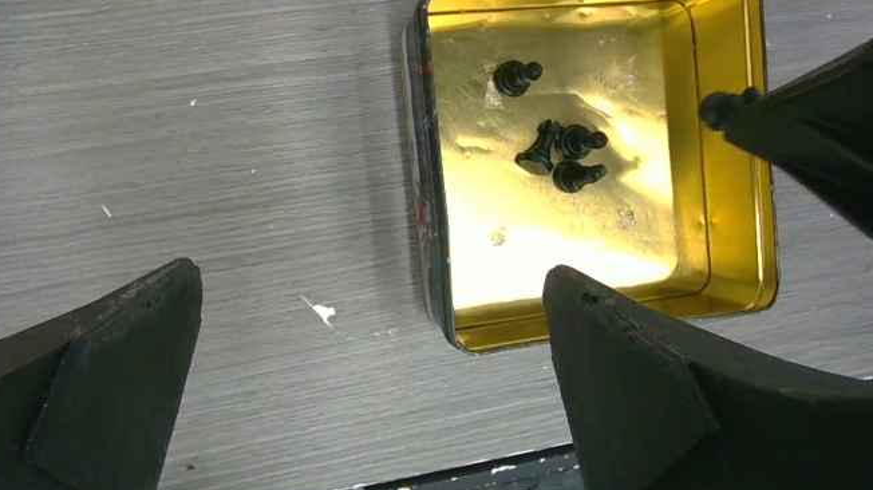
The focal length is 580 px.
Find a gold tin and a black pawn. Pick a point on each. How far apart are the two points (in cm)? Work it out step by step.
Gold tin: pixel (642, 43), depth ≈ 32.3 cm
Black pawn: pixel (575, 176), depth ≈ 30.8 cm
Difference in the image plane ≈ 8.7 cm
Depth difference = 32.3 − 30.8 = 1.5 cm
Straight-line distance = √(difference in the image plane² + depth difference²) = √(8.7² + 1.5²) = 8.8 cm
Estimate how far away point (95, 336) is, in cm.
9.3
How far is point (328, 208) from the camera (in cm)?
30.5
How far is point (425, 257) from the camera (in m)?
0.30
